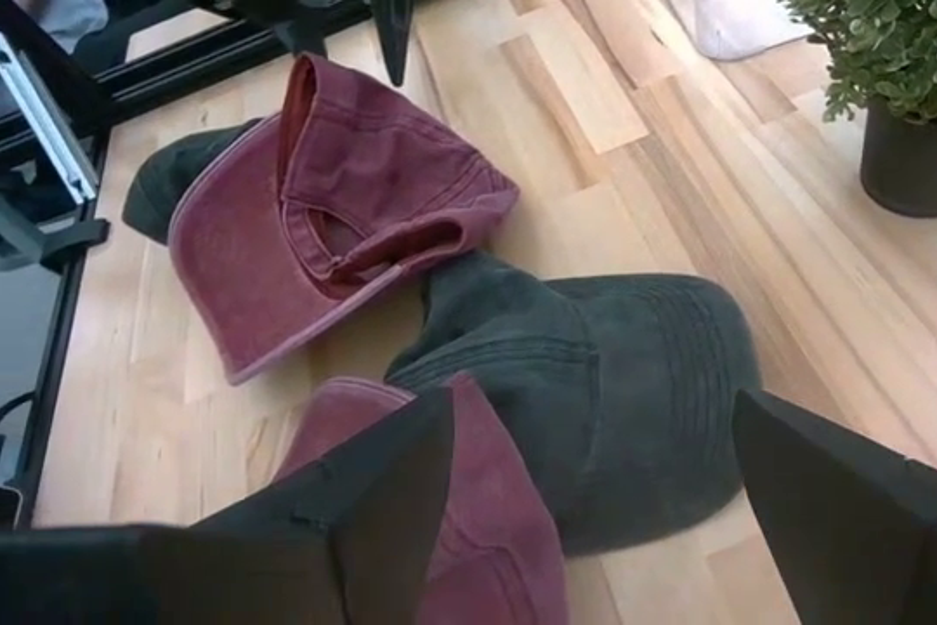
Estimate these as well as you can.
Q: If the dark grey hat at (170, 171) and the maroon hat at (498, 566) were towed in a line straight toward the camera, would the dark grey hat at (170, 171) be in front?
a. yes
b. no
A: b
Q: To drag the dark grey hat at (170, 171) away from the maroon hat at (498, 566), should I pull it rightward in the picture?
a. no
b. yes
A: a
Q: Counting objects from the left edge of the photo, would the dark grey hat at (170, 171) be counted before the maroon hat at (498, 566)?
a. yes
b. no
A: a
